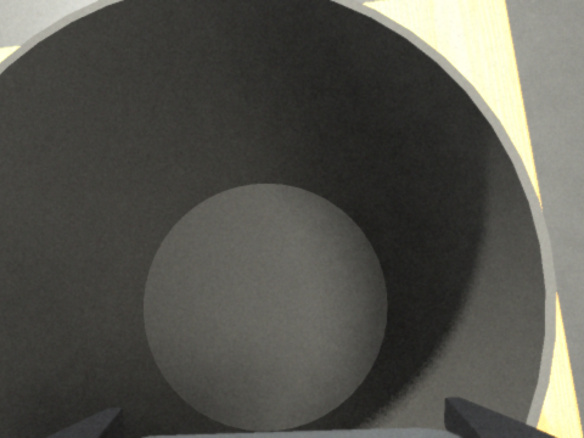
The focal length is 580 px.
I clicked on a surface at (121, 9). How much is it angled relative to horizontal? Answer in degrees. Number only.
89
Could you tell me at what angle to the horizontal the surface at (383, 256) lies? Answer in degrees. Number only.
68
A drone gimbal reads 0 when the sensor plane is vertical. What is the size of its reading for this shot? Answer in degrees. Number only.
79
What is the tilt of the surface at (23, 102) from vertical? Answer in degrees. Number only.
0
